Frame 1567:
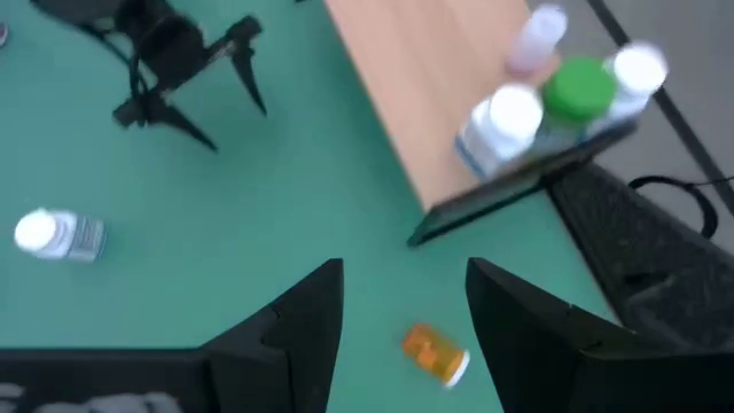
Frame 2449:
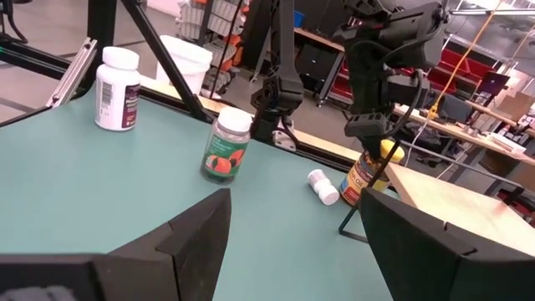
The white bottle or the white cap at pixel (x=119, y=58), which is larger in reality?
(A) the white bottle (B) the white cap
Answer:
(A)
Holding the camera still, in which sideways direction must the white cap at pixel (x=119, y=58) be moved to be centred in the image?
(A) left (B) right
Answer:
(B)
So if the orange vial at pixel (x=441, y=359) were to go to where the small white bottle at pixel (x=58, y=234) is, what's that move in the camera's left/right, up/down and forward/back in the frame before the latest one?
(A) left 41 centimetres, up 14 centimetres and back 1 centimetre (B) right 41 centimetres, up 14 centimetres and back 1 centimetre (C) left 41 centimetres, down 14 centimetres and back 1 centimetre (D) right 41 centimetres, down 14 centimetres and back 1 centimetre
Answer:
(A)
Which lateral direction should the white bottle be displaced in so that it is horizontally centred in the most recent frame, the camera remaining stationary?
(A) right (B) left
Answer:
(A)
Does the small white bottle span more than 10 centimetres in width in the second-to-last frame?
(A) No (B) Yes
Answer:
(A)
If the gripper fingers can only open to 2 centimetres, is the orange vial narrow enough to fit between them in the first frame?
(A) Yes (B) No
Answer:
(B)
